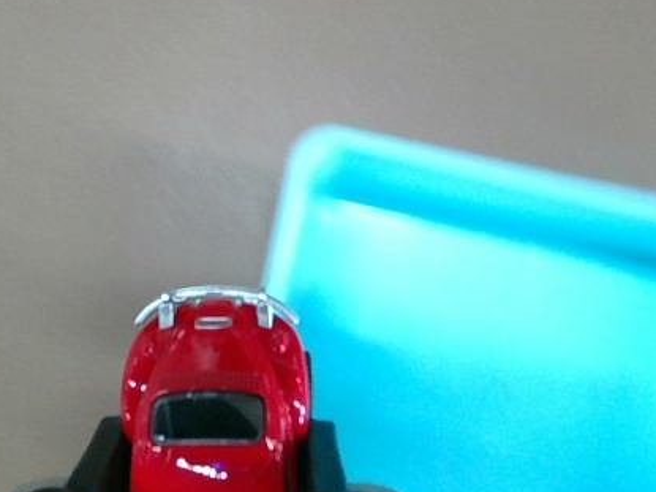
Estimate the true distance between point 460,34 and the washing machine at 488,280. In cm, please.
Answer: can't see any washing machine
What's the depth of the red beetle toy in this frame (cm)?
Answer: 12.5 cm
What is the depth value of point 139,46 (cm)?
Answer: 30.1 cm
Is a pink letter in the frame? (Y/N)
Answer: N
Which is closer to the camera if you compare point 599,52 and point 212,478?
Answer: point 212,478
